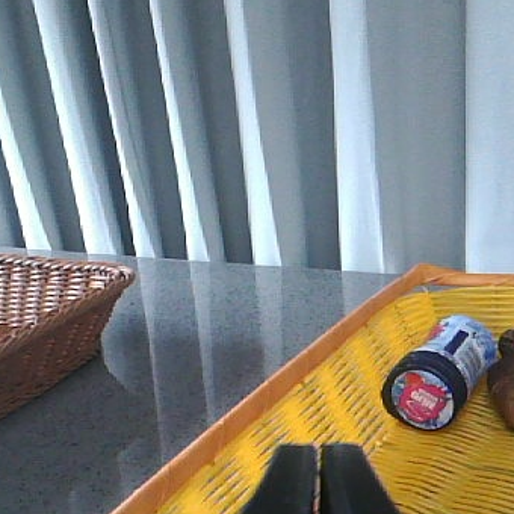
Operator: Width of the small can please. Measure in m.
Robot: 0.042
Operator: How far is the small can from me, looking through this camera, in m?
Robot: 0.446
